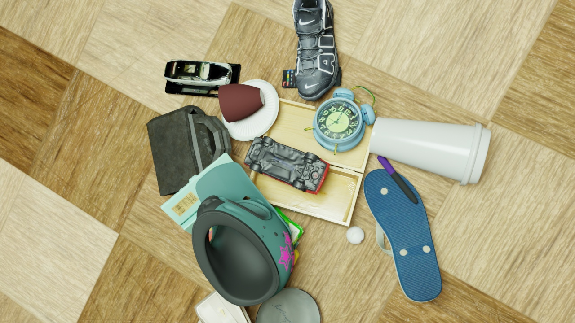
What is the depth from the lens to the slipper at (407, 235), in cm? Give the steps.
Opposite edges: (384, 169), (421, 302)
True span across the line of sight ~ 29.8 cm
Span in pixels = sqrt((421 - 384)**2 + (302 - 169)**2) = 138 px
Focal length ~ 410 px
Distance = focal length * true span / span in pixels = 410 * 29.8 / 138 = 88.5 cm
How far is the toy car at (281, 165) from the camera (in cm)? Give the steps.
Opposite edges: (248, 149), (324, 179)
True span across the line of sight ~ 17.9 cm
Span in pixels = sqrt((324 - 248)**2 + (179 - 149)**2) = 82 px
Distance = focal length * true span / span in pixels = 410 * 17.9 / 82 = 89.5 cm
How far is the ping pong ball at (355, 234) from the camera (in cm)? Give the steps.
Opposite edges: (345, 235), (364, 235)
True span across the line of sight ~ 4.3 cm
Span in pixels = 364 - 345 = 19 px
Distance = focal length * true span / span in pixels = 410 * 4.3 / 19 = 92.8 cm
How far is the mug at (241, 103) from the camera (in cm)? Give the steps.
Opposite edges: (218, 101), (264, 101)
True span across the line of sight ~ 10.5 cm
Span in pixels = 264 - 218 = 46 px
Distance = focal length * true span / span in pixels = 410 * 10.5 / 46 = 93.6 cm
